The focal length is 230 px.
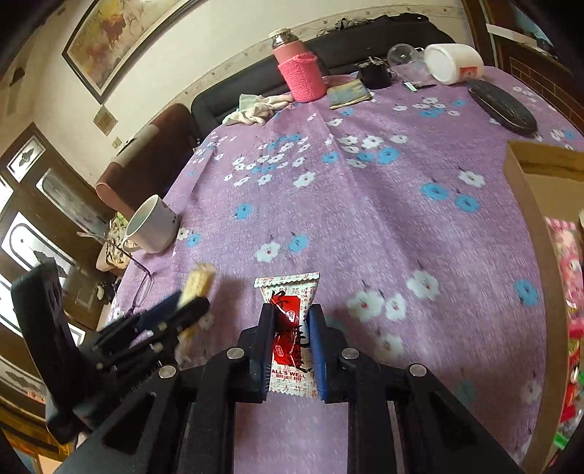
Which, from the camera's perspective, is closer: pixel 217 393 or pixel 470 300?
pixel 217 393

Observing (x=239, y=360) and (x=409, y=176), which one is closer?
(x=239, y=360)

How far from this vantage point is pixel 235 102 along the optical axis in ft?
3.999

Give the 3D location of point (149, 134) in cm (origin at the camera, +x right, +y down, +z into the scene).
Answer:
(-92.8, -78.8, 113.7)

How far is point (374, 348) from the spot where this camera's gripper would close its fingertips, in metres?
0.063

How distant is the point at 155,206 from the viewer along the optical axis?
0.945 ft

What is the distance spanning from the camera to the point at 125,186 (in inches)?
39.67

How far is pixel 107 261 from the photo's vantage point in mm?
1690

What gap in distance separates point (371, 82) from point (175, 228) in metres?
0.456

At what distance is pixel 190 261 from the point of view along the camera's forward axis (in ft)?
0.900

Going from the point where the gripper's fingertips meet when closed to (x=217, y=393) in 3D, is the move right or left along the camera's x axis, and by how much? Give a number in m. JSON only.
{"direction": "left", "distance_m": 0.022}

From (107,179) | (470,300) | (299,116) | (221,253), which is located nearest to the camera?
(470,300)

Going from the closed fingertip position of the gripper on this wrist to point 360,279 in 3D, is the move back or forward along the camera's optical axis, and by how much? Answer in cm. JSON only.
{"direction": "forward", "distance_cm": 3.5}

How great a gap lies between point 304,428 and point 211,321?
0.134m

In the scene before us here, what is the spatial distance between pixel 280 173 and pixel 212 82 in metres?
1.644

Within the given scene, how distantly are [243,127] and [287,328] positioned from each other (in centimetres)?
52.9

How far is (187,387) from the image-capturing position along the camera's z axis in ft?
0.201

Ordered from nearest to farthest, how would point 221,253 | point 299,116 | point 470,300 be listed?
1. point 470,300
2. point 221,253
3. point 299,116

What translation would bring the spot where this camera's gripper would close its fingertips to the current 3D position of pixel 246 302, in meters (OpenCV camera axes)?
(-0.039, 0.010, 0.070)

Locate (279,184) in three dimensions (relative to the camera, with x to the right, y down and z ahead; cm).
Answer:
(-1.2, -8.5, 27.4)

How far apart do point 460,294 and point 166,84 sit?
210.8 cm

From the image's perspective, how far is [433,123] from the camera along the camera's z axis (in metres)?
0.213

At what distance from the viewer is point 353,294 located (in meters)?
0.161

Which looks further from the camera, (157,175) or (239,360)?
(157,175)

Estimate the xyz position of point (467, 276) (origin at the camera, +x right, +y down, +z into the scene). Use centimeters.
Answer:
(12.8, 1.7, 12.2)

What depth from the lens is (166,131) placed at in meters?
1.247

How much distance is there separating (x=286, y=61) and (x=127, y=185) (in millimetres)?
1162
